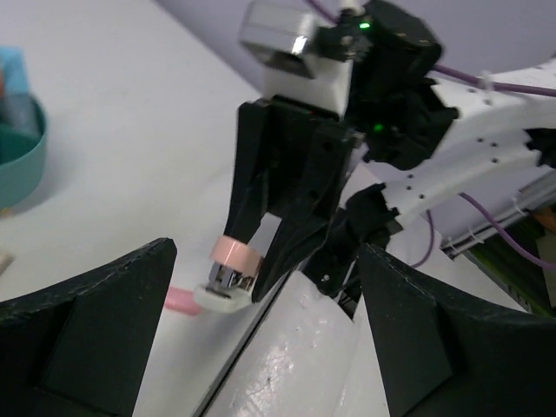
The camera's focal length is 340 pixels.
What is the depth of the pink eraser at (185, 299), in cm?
41.4
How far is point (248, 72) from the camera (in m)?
0.82
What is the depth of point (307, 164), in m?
0.22
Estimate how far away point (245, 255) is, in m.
0.21
